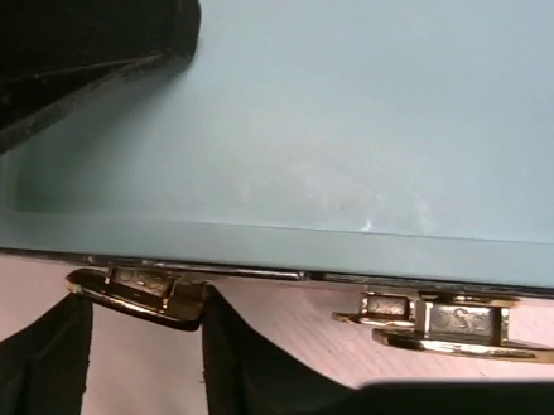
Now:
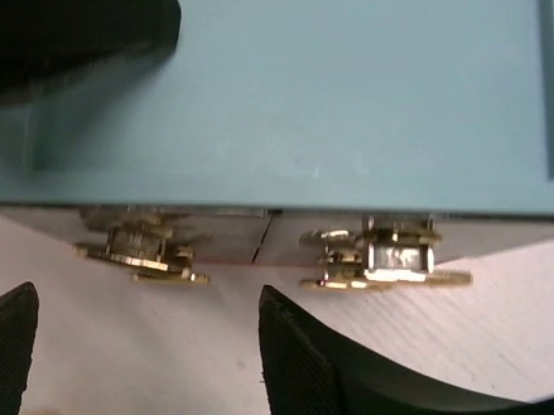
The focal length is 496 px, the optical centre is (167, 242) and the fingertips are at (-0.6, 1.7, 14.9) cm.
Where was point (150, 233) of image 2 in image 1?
[157, 272]
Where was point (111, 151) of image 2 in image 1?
[111, 189]
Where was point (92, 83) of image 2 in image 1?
[81, 111]
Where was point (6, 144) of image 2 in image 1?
out of view
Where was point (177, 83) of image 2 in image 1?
[195, 102]
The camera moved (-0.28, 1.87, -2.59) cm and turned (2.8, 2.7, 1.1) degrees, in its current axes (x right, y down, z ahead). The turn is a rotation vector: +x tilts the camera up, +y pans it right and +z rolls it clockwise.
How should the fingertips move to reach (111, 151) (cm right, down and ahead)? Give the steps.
In image 1: (111, 189)
Lens distortion: small
With the camera's turn undone = (111, 189) rotated by (-2.8, -2.7, -1.1) degrees = (87, 214)
Parallax in y = 214 − 151 = 63 px
Pixels from centre = 214 − 242 = -28 px
Depth = (focal length × move down − pixels from centre × move ahead) / parallax = (496 × 1.87 − (-28) × (-2.59)) / 63 = (927.52 − 72.52) / 63 = 855 / 63 = 13.6 cm
Right of the camera = (x − centre x) × depth / focal length = (111 − 167) × 13.6 / 496 = -1.5 cm
Down from the camera = (y − centre y) × depth / focal length = (151 − 242) × 13.6 / 496 = -2.5 cm
From the fingertips = (right, down, depth) − fingertips = (-1.5, -2.5, 13.6) − (-0.6, 1.7, 14.9) = (-0.9, -4.2, -1.3) cm
Between the fingers? no
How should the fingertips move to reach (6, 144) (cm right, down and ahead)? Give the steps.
In image 1: out of view, so can't triangulate
Depth ≈ 13.4 cm
Right of the camera = (x − centre x) × depth / focal length = (6 − 167) × 13.4 / 496 = -4.3 cm
Down from the camera = (y − centre y) × depth / focal length = (144 − 242) × 13.4 / 496 = -2.6 cm
From the fingertips = (right, down, depth) − fingertips = (-4.3, -2.6, 13.4) − (-0.6, 1.7, 14.9) = (-3.7, -4.3, -1.5) cm
Between the fingers? no
